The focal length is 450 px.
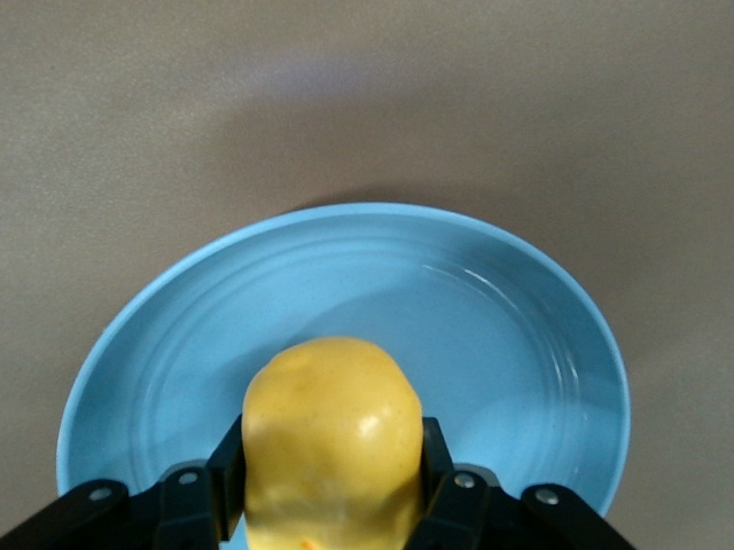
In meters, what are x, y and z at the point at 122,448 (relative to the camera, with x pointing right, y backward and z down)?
(-0.086, -0.152, 0.060)

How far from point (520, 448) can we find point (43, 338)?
0.179 metres

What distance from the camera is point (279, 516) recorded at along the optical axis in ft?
0.396

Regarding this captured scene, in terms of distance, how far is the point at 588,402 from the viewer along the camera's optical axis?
16.3cm

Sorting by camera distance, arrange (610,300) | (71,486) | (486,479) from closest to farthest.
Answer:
(486,479)
(71,486)
(610,300)

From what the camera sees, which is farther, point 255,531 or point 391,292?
point 391,292

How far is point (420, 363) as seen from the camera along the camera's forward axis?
16.1cm

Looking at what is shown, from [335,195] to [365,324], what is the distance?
0.045 meters

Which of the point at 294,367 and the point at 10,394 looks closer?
the point at 294,367

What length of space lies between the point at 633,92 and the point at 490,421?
0.127 m

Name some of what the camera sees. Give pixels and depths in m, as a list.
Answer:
- plate (523, 344): 0.160 m

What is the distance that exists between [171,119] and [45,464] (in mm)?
133

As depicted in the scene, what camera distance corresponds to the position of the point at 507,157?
0.148m

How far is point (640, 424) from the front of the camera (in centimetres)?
18.7

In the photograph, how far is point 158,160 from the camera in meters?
0.135

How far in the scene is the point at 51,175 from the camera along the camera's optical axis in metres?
0.132

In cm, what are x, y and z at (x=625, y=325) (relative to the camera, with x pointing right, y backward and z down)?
(10.0, -17.2, 1.9)

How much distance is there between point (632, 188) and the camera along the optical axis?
6.14 inches
